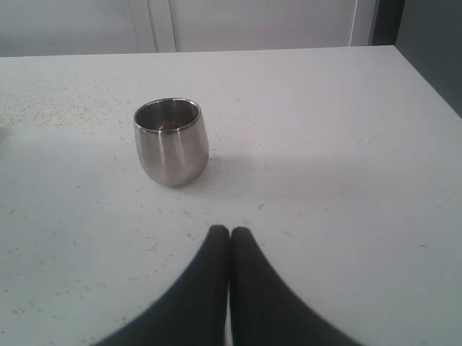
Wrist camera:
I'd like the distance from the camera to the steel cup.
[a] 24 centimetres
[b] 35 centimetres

[b] 35 centimetres

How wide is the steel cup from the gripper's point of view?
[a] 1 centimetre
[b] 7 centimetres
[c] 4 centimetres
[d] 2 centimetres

[b] 7 centimetres

